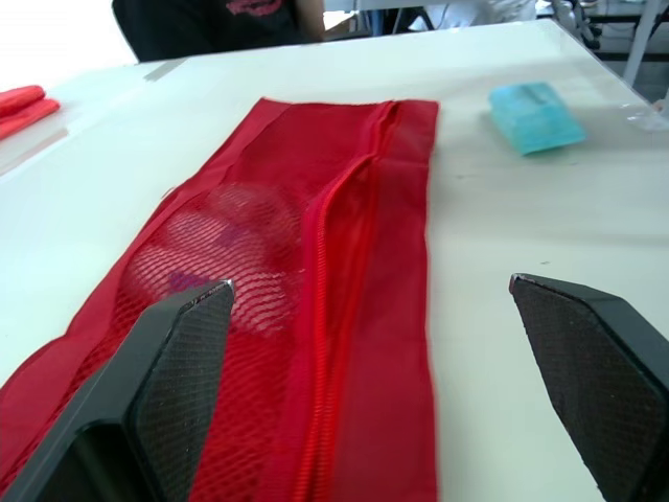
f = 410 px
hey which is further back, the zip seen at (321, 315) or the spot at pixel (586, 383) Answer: zip seen at (321, 315)
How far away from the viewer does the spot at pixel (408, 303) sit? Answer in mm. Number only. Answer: 183
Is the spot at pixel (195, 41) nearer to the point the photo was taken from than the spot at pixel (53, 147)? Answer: No
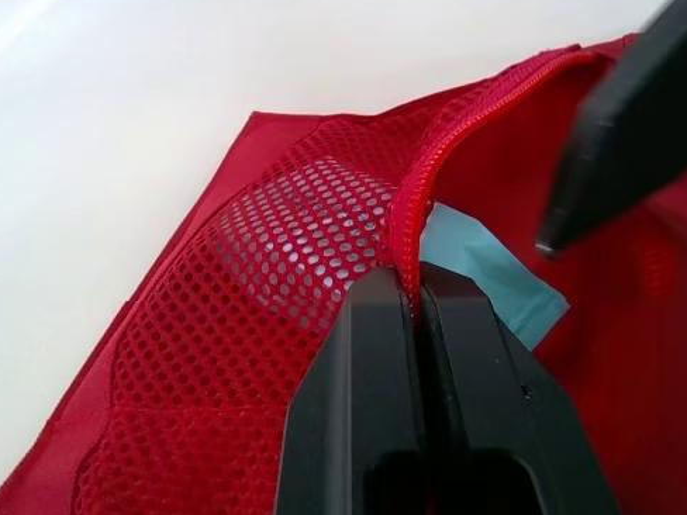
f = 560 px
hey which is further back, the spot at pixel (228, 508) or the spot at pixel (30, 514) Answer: spot at pixel (30, 514)
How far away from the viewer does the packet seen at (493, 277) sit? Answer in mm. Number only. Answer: 120
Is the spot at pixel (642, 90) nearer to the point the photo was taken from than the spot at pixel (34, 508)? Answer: Yes
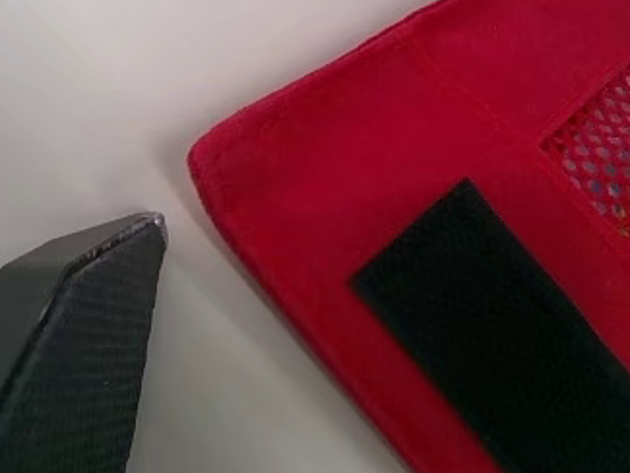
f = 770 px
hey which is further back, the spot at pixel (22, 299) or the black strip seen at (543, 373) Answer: black strip seen at (543, 373)
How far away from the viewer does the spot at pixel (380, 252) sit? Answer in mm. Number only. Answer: 108
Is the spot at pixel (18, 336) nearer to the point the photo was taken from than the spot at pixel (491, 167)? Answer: Yes
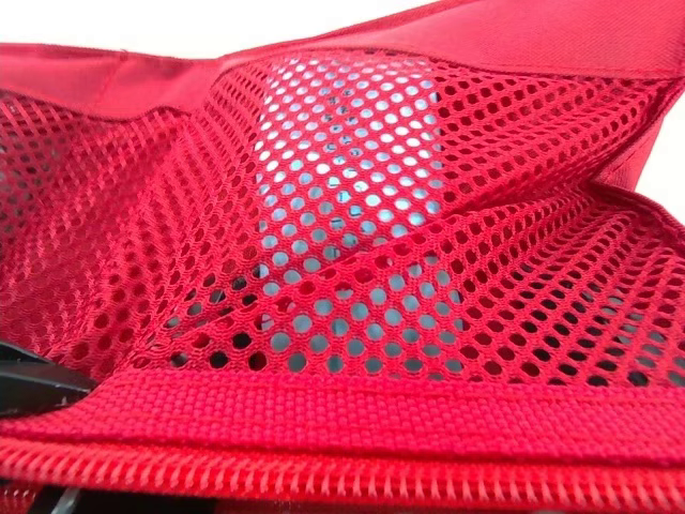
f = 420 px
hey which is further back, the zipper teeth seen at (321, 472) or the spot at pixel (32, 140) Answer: spot at pixel (32, 140)
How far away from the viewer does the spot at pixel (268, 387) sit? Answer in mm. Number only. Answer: 71
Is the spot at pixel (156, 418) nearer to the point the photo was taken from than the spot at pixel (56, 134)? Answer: Yes
